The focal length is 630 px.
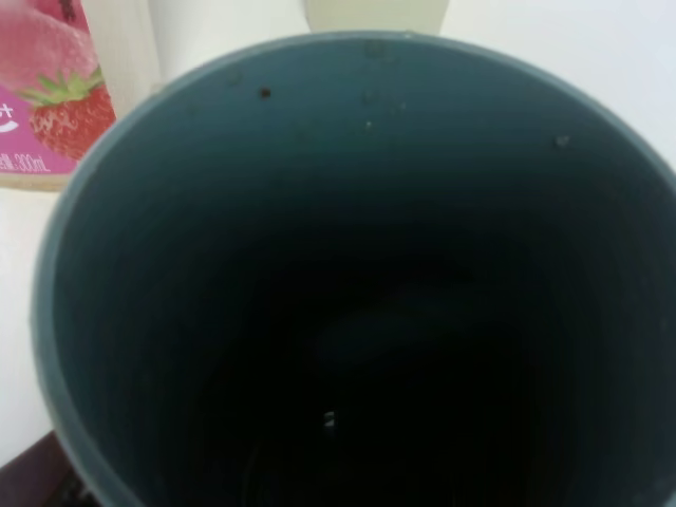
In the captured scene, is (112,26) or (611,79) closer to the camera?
(112,26)

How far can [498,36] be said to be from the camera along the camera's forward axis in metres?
0.36

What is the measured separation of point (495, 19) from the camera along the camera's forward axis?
0.37 meters

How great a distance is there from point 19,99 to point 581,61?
27.9cm

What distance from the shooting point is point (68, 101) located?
0.753ft

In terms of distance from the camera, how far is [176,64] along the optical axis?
33.2cm

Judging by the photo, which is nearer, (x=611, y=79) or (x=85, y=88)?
(x=85, y=88)

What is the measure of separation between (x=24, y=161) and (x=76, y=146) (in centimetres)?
2.2

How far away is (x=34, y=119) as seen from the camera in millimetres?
234

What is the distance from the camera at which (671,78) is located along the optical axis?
34.3 centimetres

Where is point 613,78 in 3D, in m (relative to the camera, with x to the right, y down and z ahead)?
(0.148, -0.095, 0.342)

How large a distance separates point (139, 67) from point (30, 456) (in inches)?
6.91

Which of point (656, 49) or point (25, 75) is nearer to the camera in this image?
point (25, 75)

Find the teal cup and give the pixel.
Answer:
[359,264]

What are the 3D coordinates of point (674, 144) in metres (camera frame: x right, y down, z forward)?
(0.168, -0.056, 0.318)

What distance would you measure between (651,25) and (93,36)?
1.016 ft

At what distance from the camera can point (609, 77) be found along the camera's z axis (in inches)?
13.49

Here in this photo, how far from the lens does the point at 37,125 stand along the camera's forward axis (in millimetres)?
236
